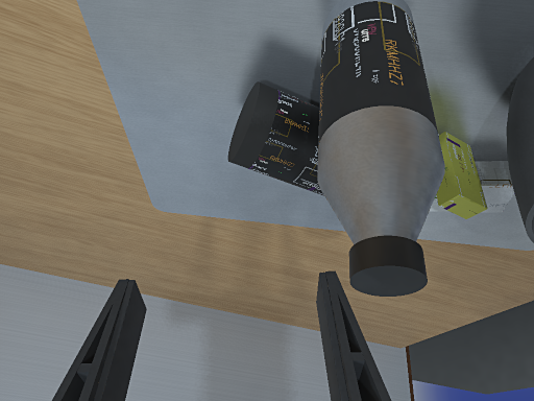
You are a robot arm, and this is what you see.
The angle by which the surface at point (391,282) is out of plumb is 90 deg.
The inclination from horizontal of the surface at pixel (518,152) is 86 deg.
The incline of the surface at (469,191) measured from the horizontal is 90 deg.
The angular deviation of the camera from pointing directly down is 55 deg.
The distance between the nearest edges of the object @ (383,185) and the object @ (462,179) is 3 inches.
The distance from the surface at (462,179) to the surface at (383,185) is 7 inches.
